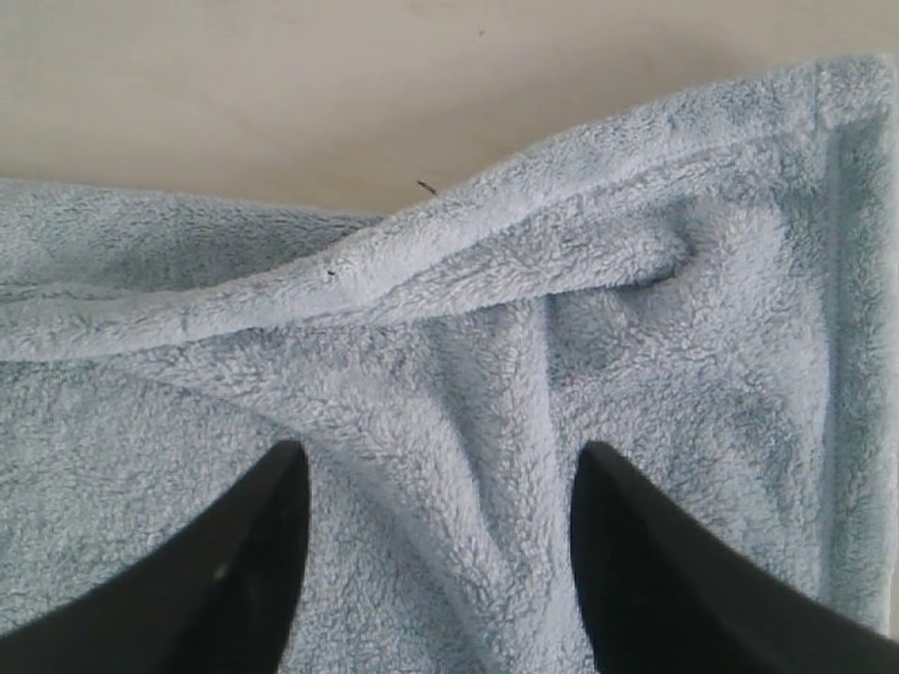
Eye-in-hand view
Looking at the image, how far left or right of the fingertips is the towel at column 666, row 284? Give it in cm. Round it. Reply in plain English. The TCP must translate sideways to align with the towel, by 7 centimeters right.
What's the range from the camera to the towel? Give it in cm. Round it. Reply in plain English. Measured from the camera, the towel is 22 centimeters away.
